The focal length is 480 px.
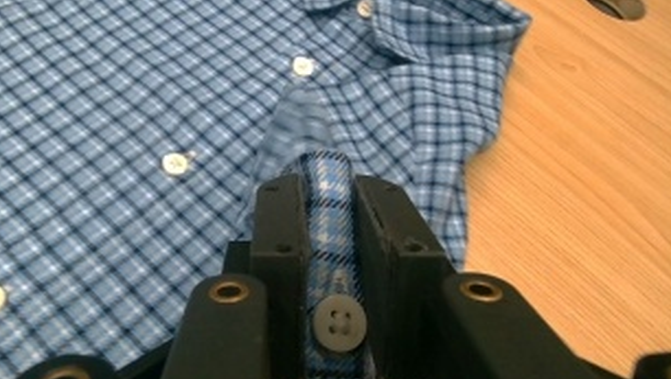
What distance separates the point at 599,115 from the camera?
283 millimetres

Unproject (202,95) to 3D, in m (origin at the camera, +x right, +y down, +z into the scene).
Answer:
(-0.061, -0.043, 0.213)

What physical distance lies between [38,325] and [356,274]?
0.395 ft

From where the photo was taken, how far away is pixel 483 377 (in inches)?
2.34

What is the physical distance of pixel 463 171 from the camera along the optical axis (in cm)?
23.1

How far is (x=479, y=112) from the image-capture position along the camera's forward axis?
9.58 inches

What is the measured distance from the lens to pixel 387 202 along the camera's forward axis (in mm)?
99

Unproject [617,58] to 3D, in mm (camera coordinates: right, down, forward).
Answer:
(175, -83, 316)

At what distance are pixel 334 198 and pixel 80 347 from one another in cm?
10.6

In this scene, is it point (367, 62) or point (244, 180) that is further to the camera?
point (367, 62)

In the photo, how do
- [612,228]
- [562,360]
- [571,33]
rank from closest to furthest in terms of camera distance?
[562,360] < [612,228] < [571,33]

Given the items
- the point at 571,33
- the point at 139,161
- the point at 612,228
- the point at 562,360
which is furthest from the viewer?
the point at 571,33

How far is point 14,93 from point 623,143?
0.307 metres

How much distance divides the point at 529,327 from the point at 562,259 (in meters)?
0.177

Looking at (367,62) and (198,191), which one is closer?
(198,191)

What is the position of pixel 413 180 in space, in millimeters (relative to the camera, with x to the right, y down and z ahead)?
(35, -4, 225)

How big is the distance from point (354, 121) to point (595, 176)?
12.8 cm

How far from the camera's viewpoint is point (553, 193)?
0.799 feet

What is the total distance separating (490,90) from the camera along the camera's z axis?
0.248 m

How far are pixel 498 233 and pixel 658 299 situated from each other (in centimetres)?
7.6

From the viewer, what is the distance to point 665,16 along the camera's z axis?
13.97 inches

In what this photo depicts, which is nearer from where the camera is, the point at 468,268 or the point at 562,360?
the point at 562,360

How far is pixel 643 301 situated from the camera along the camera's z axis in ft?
0.738
